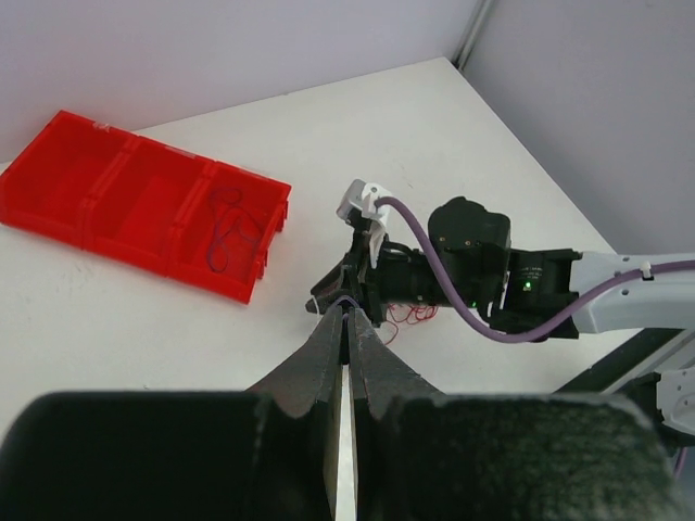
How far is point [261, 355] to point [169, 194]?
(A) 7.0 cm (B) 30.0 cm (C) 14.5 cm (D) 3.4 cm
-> B
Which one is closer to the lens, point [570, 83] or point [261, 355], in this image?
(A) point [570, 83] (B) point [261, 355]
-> B
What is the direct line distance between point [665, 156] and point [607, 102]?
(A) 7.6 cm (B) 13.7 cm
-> B
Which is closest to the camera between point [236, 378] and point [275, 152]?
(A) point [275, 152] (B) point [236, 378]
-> B
